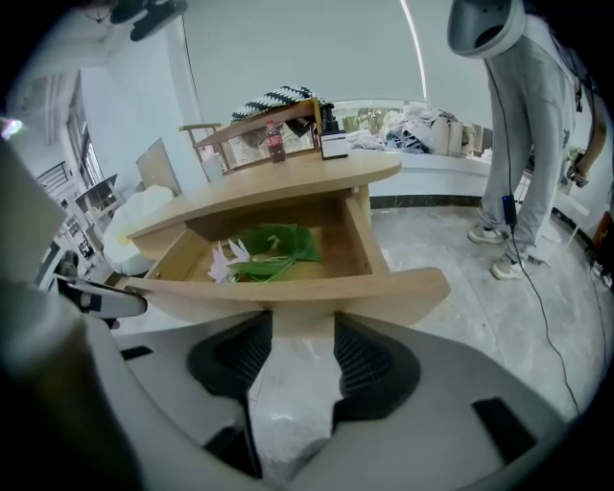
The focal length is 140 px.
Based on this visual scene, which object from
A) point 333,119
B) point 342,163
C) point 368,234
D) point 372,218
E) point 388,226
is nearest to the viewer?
point 368,234

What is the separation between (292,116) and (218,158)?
443mm

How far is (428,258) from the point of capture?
58.0cm

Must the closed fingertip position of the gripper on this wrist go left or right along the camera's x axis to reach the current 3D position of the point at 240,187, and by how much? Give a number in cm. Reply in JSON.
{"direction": "left", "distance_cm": 12.4}

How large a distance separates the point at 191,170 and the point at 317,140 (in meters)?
1.060

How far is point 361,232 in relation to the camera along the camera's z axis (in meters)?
0.135

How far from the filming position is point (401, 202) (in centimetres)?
93.0

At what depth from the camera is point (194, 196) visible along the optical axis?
38.6 cm

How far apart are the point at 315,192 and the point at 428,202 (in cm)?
118.0

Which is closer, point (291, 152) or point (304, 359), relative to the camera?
point (304, 359)

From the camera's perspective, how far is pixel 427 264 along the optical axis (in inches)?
21.98

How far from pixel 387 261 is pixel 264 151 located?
1.024 meters

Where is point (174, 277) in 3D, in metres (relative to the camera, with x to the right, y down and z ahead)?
(-0.248, 0.066, 0.217)

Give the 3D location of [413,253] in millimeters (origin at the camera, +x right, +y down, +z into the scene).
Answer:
(543, 53, 626)

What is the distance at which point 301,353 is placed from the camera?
15.50 inches

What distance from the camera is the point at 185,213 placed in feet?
0.762

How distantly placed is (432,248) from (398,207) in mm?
454

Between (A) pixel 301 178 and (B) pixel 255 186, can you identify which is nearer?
(A) pixel 301 178

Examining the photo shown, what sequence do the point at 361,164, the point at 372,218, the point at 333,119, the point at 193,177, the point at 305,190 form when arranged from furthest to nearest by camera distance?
the point at 193,177, the point at 372,218, the point at 333,119, the point at 361,164, the point at 305,190

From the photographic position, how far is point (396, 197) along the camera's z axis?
2.995 ft

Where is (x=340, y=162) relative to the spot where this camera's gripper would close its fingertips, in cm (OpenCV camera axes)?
(8.3, -22.6, 17.6)

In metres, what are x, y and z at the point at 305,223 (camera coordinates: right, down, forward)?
(0.002, -0.041, 0.303)

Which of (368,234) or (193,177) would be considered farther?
(193,177)

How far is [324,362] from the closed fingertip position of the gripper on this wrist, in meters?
0.405

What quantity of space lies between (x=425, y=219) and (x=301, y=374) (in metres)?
1.098

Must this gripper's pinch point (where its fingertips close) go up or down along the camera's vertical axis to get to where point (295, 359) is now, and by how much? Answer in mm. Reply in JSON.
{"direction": "down", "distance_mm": 311}

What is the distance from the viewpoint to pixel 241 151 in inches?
39.22
